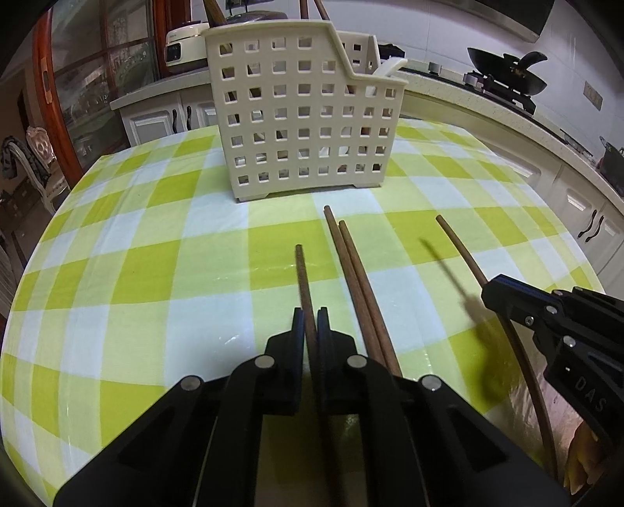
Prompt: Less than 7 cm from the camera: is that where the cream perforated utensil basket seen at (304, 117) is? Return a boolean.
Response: False

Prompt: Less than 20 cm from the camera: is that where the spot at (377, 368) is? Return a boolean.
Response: True

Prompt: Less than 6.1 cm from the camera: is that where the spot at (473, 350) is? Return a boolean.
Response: False

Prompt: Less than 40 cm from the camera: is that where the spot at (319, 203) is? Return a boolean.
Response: True

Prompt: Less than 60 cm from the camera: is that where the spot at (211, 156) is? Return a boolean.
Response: True

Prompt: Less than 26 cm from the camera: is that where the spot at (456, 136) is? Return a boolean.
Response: False

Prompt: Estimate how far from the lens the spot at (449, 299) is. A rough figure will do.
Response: 14 cm.

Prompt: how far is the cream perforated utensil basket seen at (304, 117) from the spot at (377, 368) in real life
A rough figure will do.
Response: 16 cm.

